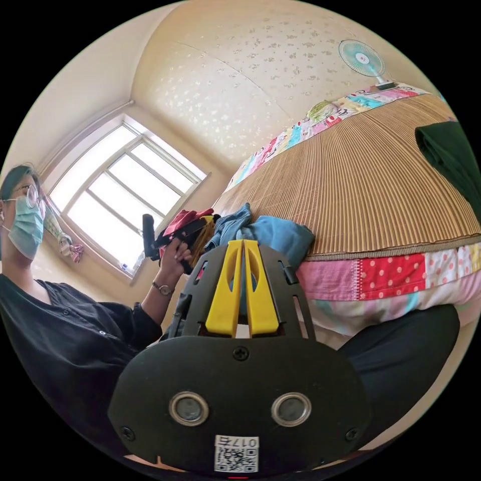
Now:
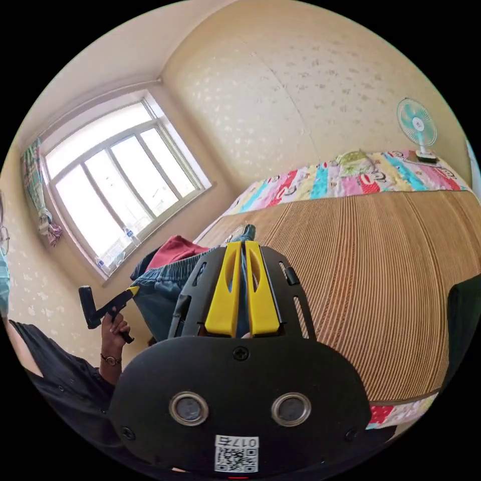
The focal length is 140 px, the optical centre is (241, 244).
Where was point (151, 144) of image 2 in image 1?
[143, 157]
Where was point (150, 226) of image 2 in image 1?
[162, 224]
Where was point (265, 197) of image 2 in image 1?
[253, 166]
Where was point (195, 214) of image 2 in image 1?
[199, 204]
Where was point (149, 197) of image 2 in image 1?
[155, 201]
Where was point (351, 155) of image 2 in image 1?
[316, 106]
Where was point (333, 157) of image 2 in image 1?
[304, 114]
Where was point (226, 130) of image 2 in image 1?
[204, 124]
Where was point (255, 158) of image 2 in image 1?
[238, 139]
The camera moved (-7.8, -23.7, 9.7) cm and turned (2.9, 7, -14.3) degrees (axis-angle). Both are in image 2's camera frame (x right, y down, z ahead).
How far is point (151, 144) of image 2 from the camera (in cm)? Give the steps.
Match in image 1: (143, 157)
Lens distortion: too large to triangulate
Depth by eye ≈ 141.3 cm
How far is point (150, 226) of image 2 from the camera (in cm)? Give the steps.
Match in image 1: (162, 224)
Lens distortion: too large to triangulate
Depth by eye ≈ 147.0 cm
